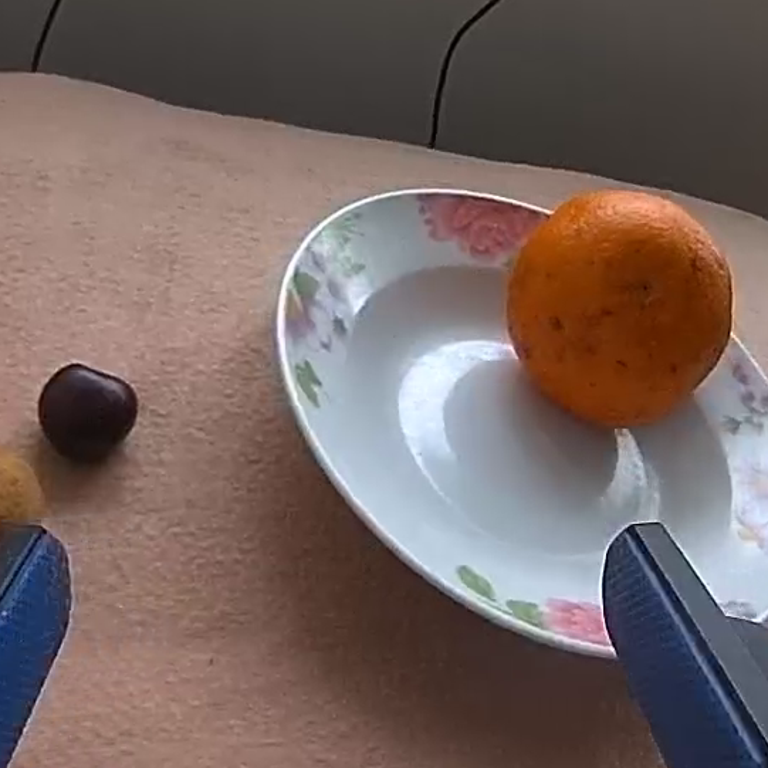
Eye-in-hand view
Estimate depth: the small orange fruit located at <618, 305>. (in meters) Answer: 0.25 meters.
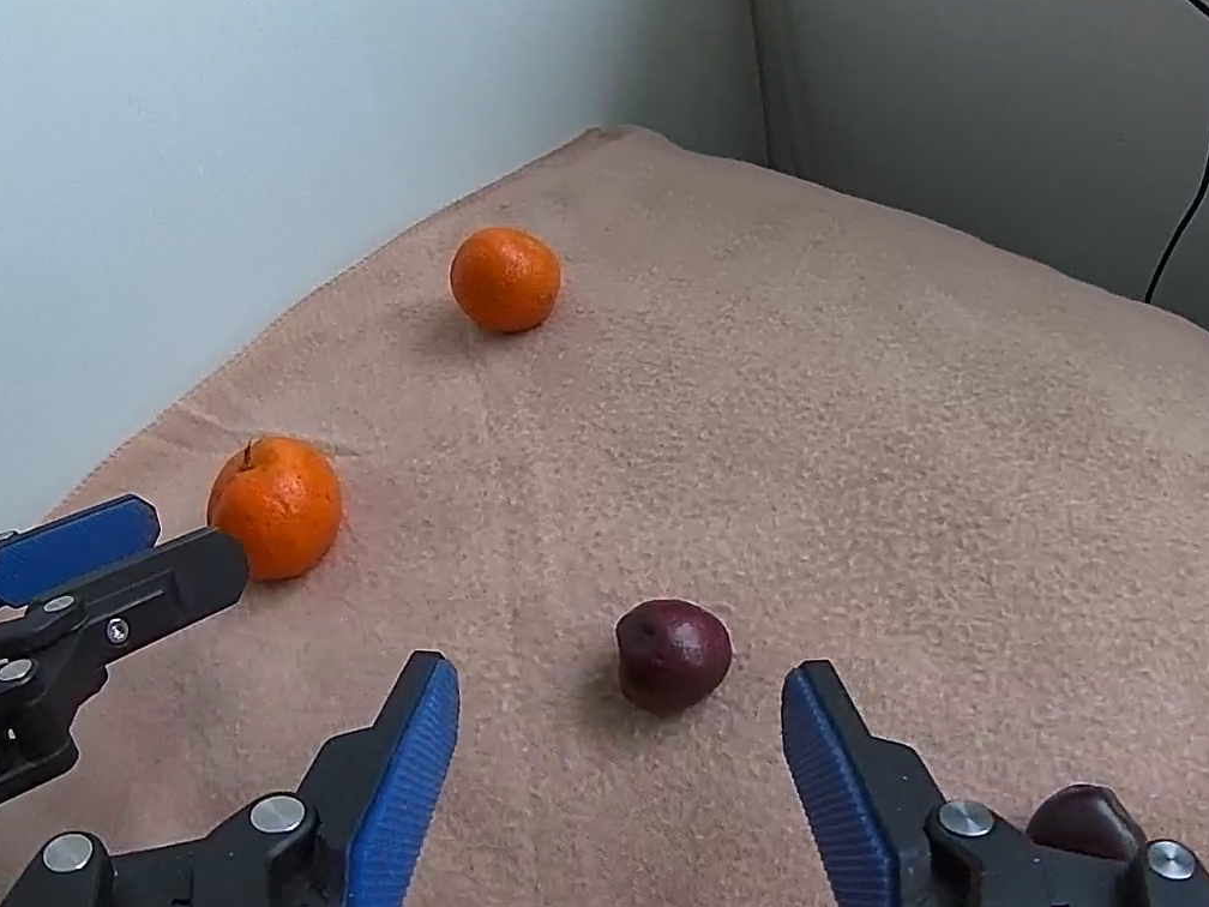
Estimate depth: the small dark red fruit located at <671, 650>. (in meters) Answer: 0.15 meters.
